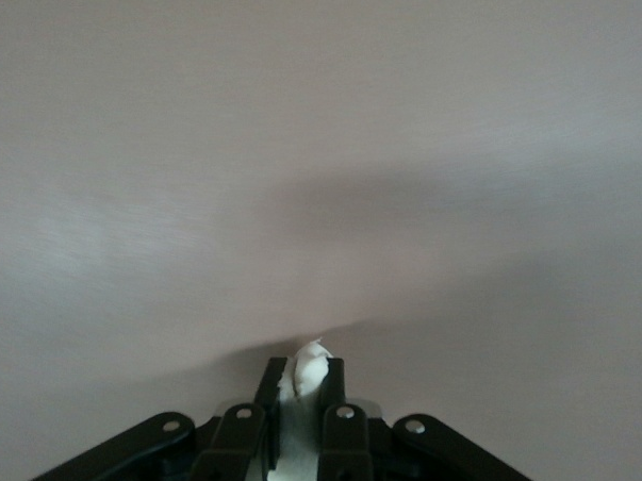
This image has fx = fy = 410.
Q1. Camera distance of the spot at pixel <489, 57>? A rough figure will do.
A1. around 0.18 m

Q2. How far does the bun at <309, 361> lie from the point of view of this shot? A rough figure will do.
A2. around 0.15 m

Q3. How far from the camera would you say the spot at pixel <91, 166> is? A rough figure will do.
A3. around 0.17 m

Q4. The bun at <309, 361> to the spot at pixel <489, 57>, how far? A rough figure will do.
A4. around 0.15 m

